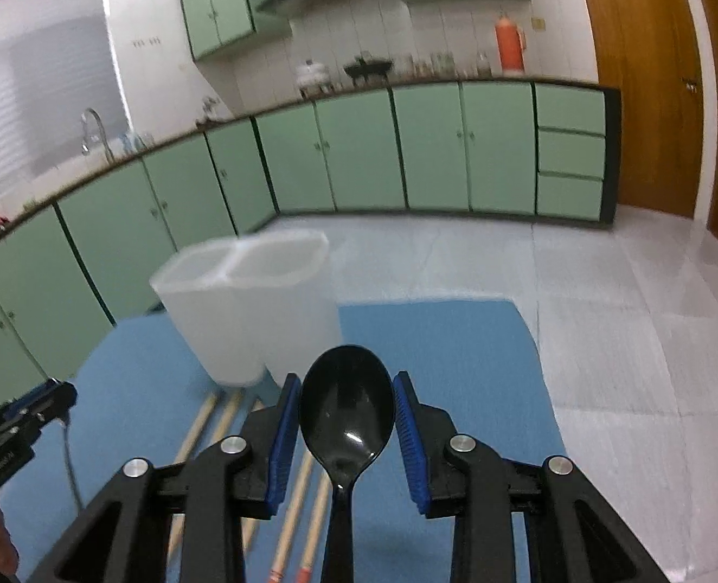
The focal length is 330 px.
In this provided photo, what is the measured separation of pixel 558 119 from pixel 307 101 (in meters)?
1.393

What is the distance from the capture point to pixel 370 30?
175.8 cm

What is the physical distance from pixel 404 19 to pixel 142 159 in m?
1.814

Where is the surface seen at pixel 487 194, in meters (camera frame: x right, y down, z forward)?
(0.697, -0.523, 1.650)

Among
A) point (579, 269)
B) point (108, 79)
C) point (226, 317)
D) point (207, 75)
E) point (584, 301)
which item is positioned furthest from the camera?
point (207, 75)

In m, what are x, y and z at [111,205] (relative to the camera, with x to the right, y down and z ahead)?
(-1.107, -0.392, 1.155)

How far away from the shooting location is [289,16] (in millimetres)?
1777

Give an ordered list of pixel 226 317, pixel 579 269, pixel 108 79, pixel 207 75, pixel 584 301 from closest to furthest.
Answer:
pixel 226 317
pixel 584 301
pixel 579 269
pixel 108 79
pixel 207 75

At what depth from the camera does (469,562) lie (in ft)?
0.136

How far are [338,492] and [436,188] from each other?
6.042 ft

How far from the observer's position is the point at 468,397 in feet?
0.843

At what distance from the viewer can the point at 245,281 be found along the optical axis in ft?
0.725

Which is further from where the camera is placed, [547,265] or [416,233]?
[416,233]

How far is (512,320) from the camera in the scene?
0.328 m

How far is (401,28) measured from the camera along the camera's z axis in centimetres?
168.7

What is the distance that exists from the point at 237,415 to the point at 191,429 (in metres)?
0.050

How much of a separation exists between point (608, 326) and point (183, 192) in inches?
78.51

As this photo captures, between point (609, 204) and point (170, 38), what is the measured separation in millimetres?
3064

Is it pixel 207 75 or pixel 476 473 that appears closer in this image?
pixel 476 473

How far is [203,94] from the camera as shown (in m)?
2.048

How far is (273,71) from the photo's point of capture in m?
2.181

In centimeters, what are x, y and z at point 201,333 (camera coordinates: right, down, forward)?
(-13.5, 3.6, 26.3)

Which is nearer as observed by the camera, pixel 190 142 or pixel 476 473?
pixel 476 473
